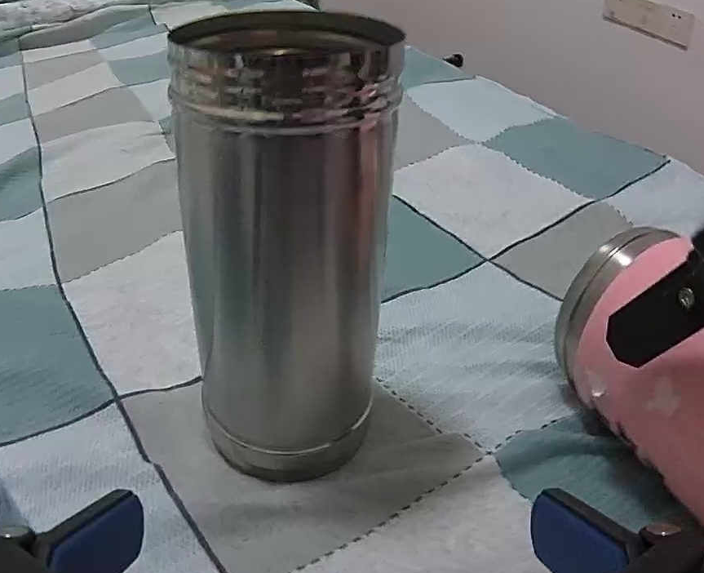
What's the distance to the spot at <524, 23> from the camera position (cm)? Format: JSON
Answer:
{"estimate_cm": 158.6}
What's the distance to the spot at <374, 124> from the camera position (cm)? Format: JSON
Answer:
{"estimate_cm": 14.9}
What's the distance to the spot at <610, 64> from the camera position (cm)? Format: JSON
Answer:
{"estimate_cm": 140.4}
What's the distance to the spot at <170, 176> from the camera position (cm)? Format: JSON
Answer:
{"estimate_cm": 39.3}
